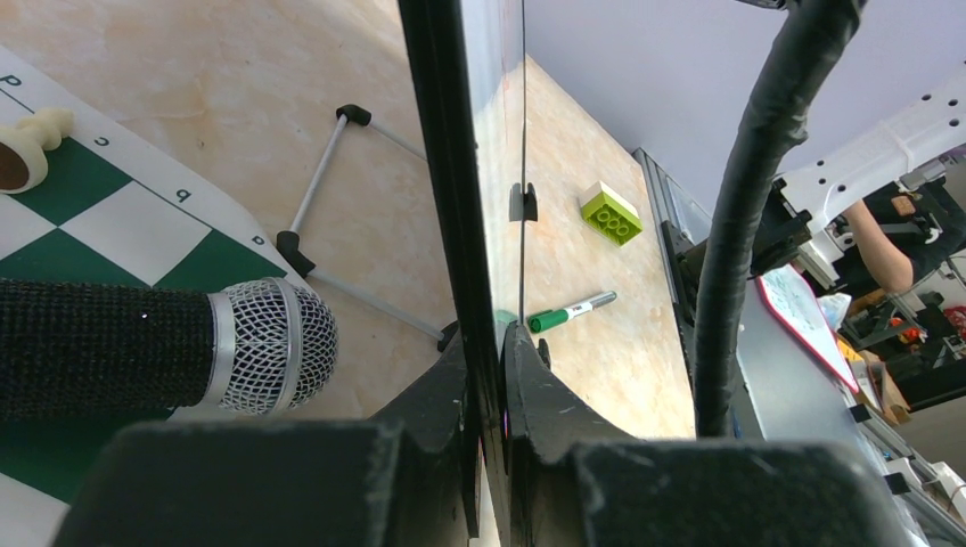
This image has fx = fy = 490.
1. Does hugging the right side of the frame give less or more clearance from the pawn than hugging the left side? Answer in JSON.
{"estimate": "more"}
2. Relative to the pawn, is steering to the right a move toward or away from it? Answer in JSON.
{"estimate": "away from"}
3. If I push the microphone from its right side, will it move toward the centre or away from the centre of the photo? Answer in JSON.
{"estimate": "away from the centre"}
